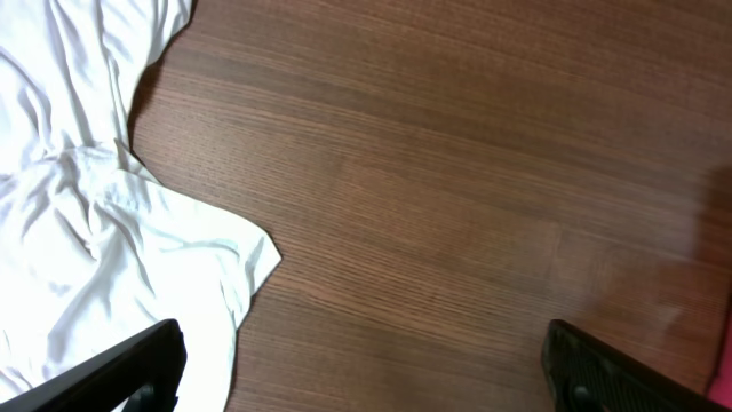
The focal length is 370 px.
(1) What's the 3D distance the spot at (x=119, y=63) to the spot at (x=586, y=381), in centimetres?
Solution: 28.2 centimetres.
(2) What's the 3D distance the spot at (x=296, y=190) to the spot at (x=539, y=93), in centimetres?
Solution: 18.6 centimetres.
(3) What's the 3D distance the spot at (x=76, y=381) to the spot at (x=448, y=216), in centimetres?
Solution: 22.3 centimetres.
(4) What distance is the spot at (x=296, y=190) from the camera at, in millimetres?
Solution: 249 millimetres.
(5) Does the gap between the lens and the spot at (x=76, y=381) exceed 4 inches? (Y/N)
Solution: N.
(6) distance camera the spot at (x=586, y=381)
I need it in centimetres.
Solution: 7.8 centimetres.
